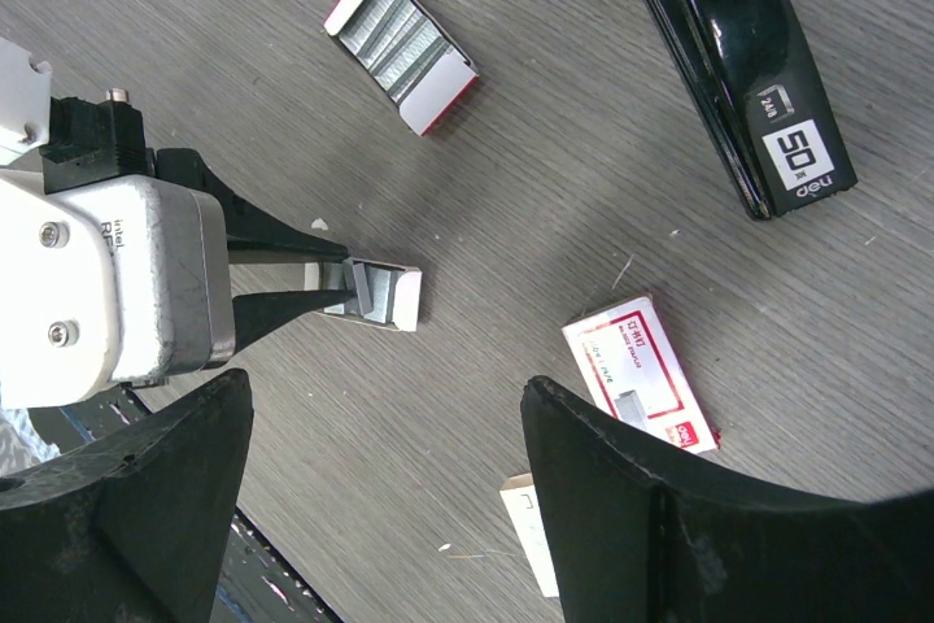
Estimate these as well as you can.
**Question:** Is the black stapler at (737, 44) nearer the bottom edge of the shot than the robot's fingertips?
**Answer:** No

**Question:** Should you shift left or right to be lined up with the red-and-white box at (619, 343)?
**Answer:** Right

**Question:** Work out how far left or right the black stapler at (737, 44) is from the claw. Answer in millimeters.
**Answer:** 104 mm right

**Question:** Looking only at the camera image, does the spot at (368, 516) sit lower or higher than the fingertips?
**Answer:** Lower

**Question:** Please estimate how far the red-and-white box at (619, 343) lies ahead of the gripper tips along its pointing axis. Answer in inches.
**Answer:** 2.1 in

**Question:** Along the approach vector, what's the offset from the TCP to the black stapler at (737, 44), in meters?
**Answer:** 0.085 m

